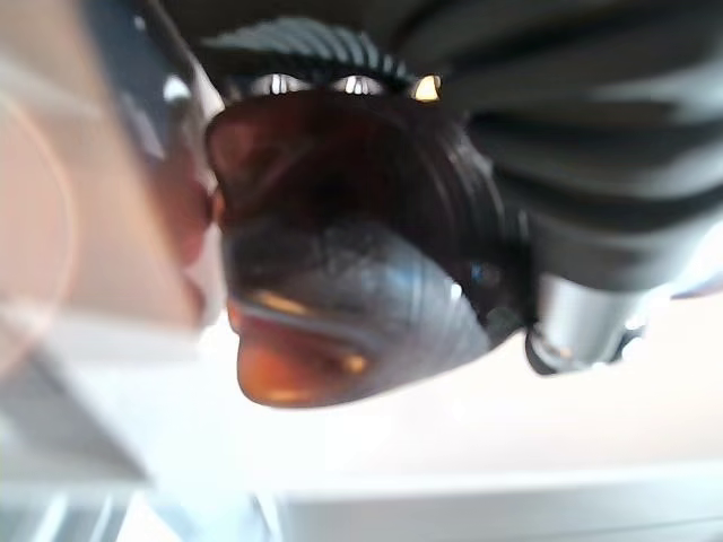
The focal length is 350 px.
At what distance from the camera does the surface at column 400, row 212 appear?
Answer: 7.9cm
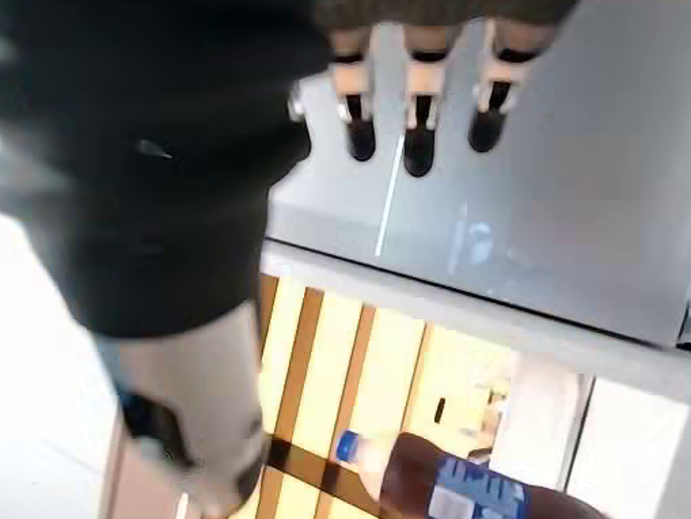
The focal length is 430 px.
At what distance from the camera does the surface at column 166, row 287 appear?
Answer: 7.1cm
